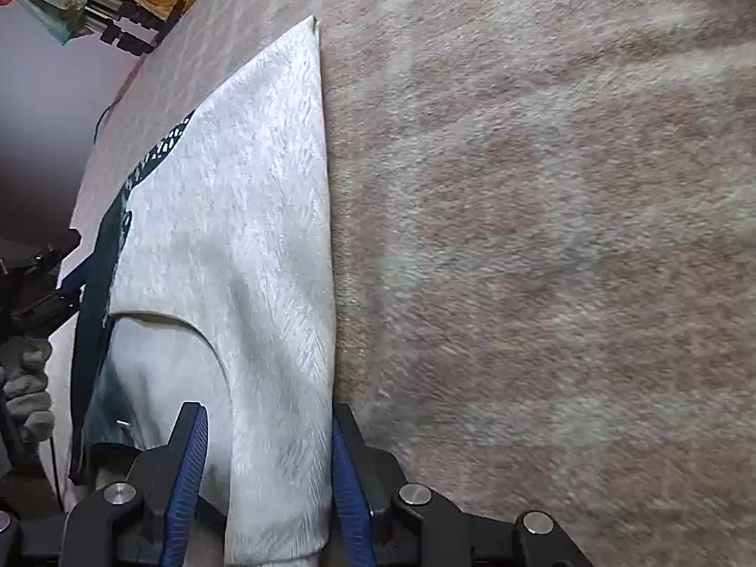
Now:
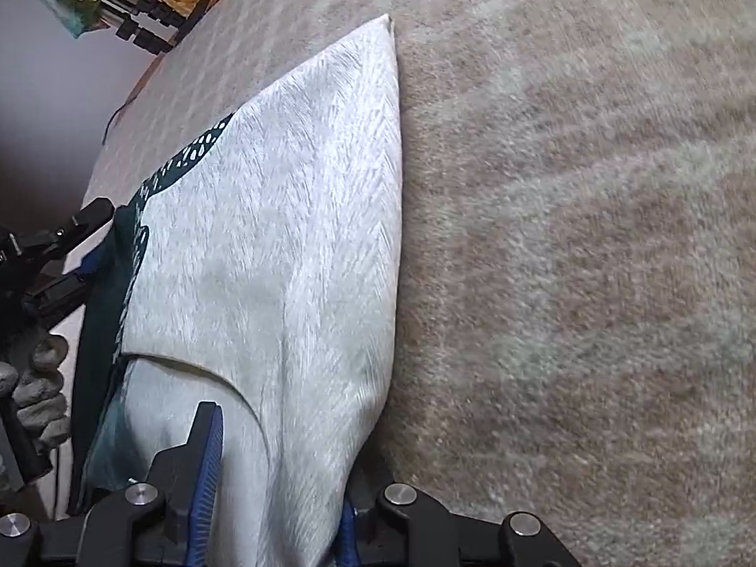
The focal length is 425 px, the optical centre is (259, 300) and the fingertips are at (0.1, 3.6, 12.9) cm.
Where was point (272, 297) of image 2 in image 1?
[221, 253]
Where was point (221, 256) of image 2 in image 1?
[186, 226]
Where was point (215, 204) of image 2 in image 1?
[181, 186]
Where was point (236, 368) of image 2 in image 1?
[195, 312]
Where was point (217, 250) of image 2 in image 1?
[183, 222]
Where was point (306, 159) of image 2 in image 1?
[247, 141]
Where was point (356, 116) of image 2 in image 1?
[287, 106]
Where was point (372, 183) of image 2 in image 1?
[305, 160]
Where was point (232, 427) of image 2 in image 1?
[192, 360]
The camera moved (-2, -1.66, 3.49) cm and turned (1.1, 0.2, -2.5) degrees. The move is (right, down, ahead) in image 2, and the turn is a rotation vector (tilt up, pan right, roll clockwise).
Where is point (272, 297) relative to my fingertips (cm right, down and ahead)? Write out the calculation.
Match in image 1: (221, 253)
Lens distortion: small
Without the rotation = (221, 253) rotated by (-1.1, -0.2, 2.5) degrees = (221, 260)
Parallax in x = 221 - 272 = -51 px
Pixels from centre = 221 - 259 = -38 px
Depth = (focal length * move right - pixels from centre * move ahead) / parallax = (425 * (-2) - (-38) * 3.49) / (-51) = (-850 - (-132.62)) / (-51) = -717.38 / (-51) = 14.1 cm
Right of the camera = (x - centre x) * depth / focal length = (272 - 259) * 14.1 / 425 = 0.4 cm
Down from the camera = (y - centre y) * depth / focal length = (297 - 300) * 14.1 / 425 = -0.1 cm
From the fingertips = (right, down, depth) - fingertips = (0.4, -0.1, 14.1) - (0.1, 3.6, 12.9) = (0.3, -3.7, 1.2) cm
If I closed now, would that point be between the fingertips? no
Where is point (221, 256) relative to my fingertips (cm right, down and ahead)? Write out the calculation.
Match in image 1: (186, 226)
Lens distortion: small
Without the rotation = (186, 226) rotated by (-1.1, -0.2, 2.5) degrees = (188, 231)
Parallax in x = 188 - 221 = -33 px
Pixels from centre = 188 - 259 = -71 px
Depth = (focal length * move right - pixels from centre * move ahead) / parallax = (425 * (-2) - (-71) * 3.49) / (-33) = (-850 - (-247.79)) / (-33) = -602.21 / (-33) = 18.2 cm
Right of the camera = (x - centre x) * depth / focal length = (221 - 259) * 18.2 / 425 = -1.6 cm
Down from the camera = (y - centre y) * depth / focal length = (256 - 300) * 18.2 / 425 = -1.9 cm
From the fingertips = (right, down, depth) - fingertips = (-1.6, -1.9, 18.2) - (0.1, 3.6, 12.9) = (-1.7, -5.5, 5.3) cm
If I closed now, would that point be between the fingertips? no
